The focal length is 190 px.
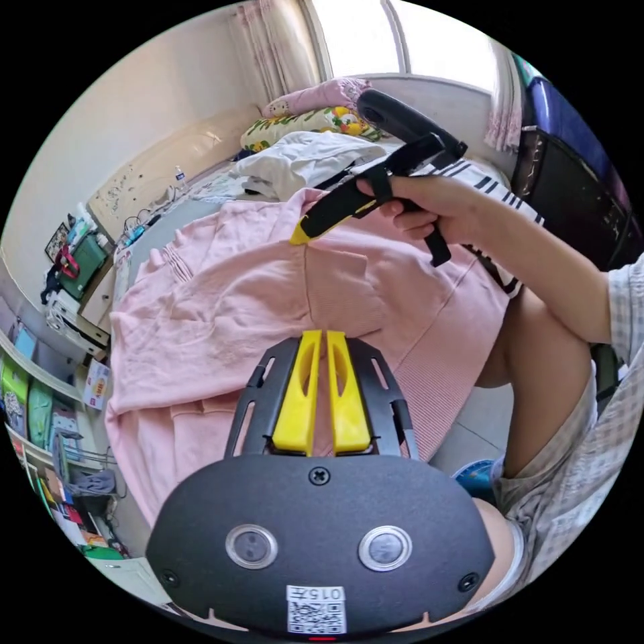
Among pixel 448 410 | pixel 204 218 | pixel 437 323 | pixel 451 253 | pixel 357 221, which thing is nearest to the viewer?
pixel 448 410

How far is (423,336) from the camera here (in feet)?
0.648

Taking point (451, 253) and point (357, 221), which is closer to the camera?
point (451, 253)

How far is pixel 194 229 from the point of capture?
479mm

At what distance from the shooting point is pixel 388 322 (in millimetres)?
213

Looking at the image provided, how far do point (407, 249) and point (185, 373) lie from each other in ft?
1.191

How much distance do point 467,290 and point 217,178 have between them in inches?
68.99

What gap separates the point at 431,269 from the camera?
0.778 ft

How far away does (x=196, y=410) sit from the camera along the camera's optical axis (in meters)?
0.174

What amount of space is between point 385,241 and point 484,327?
0.194m

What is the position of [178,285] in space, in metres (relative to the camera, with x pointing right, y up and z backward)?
(-0.346, 0.100, -0.356)

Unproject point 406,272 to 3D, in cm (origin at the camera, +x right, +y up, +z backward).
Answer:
(11.1, 7.6, -23.7)

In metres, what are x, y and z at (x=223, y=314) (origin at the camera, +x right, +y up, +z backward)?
(-0.133, 0.018, -0.225)

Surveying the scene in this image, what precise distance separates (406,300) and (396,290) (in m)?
0.018

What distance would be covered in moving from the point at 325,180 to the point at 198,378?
21.70 inches

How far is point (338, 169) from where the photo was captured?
0.425 m

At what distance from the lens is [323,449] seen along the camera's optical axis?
14.8cm

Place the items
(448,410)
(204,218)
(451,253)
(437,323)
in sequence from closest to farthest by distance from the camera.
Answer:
(448,410) → (437,323) → (451,253) → (204,218)

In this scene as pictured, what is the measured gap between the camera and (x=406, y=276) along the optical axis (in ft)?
0.772

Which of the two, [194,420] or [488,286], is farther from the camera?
[488,286]

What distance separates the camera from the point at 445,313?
0.675 feet
